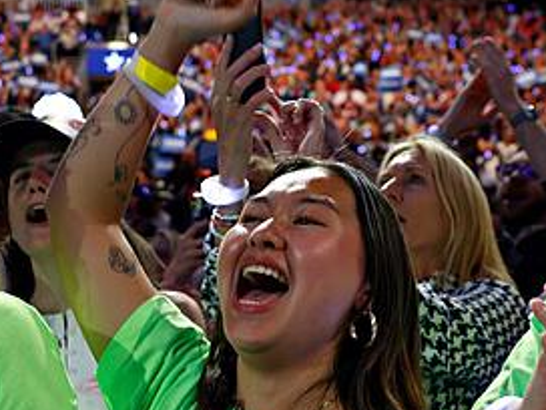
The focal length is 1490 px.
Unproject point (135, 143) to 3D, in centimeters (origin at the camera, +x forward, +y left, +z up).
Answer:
(233, 22, 10)

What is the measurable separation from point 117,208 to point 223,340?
29cm

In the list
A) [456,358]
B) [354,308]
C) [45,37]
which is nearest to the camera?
[354,308]

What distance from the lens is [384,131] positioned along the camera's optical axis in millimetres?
21912

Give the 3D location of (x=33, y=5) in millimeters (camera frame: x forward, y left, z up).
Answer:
(26681, 4313, 3592)

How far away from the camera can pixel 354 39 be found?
85.1 feet

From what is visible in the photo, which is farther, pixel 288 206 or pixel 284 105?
pixel 284 105

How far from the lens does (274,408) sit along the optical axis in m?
2.17

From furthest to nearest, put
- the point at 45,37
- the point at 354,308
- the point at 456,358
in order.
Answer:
the point at 45,37 > the point at 456,358 > the point at 354,308

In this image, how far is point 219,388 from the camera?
221cm

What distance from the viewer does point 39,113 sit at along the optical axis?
12.2 feet

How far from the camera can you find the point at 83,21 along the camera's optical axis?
83.9 feet

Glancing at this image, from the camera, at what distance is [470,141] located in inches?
307

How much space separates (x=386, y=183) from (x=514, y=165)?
2.53 metres

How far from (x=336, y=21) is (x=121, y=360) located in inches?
971

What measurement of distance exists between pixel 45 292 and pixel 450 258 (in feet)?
3.35

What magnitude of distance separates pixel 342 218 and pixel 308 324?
18 cm

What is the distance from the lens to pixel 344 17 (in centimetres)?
2714

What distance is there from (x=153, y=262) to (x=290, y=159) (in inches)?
62.3

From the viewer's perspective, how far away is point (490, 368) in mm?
3264

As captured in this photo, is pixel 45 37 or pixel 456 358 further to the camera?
pixel 45 37

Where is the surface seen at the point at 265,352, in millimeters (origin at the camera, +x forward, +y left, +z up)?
(2156, 10, -214)
